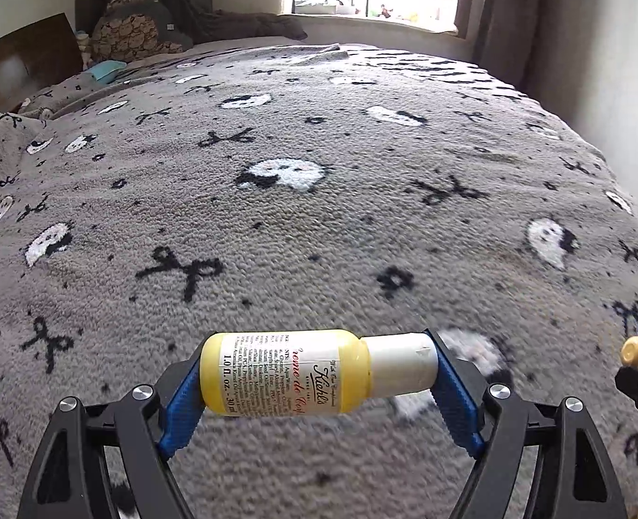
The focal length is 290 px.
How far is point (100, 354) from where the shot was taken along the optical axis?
16.4cm

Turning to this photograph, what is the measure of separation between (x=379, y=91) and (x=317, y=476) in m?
0.578

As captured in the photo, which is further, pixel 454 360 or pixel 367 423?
pixel 367 423

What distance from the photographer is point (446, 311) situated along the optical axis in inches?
7.74

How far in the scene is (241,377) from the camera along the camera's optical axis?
8.1cm

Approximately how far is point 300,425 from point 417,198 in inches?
9.17

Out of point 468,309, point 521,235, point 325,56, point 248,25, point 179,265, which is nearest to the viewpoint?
point 468,309

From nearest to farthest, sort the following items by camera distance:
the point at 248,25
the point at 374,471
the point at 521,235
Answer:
the point at 374,471, the point at 521,235, the point at 248,25

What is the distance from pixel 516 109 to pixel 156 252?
779 millimetres

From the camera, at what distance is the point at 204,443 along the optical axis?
0.135m

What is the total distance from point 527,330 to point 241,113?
47.0 cm

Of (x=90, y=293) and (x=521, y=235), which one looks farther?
(x=521, y=235)

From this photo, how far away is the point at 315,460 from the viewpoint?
0.433 feet

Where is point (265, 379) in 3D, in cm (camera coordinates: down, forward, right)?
(3.6, 8.2, -1.6)

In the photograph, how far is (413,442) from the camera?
13.8cm

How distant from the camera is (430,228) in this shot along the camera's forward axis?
0.250 metres

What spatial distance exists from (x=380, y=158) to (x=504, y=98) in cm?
57.4

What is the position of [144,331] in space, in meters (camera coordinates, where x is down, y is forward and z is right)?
(0.054, 0.181, -0.130)

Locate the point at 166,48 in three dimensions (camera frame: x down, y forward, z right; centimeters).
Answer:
(-100.0, 95.3, -72.7)

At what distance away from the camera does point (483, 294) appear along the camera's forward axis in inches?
8.07

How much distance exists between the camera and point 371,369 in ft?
0.293

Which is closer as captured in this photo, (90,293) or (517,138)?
(90,293)

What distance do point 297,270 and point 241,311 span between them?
0.176 ft
